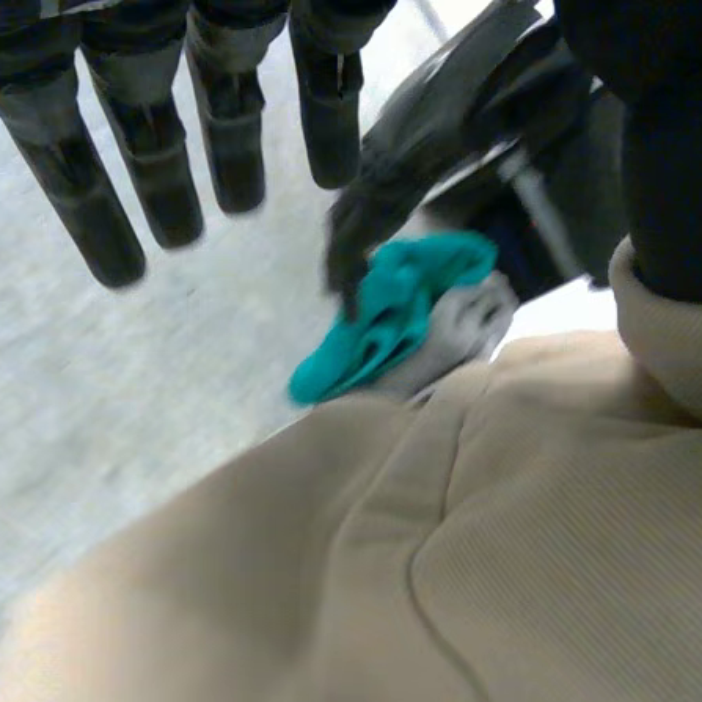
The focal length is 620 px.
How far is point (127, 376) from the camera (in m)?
0.814
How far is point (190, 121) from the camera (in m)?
1.097
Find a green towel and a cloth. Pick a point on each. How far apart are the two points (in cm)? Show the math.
Green towel: pixel (412, 274), depth: about 54.7 cm
Cloth: pixel (471, 318), depth: about 59.4 cm
Difference across the image: about 7.2 cm
Depth difference = 59.4 - 54.7 = 4.7 cm
Total distance = sqrt(difference across the image^2 + depth difference^2) = sqrt(7.2^2 + 4.7^2) = 8.6 cm
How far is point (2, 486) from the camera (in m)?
0.651
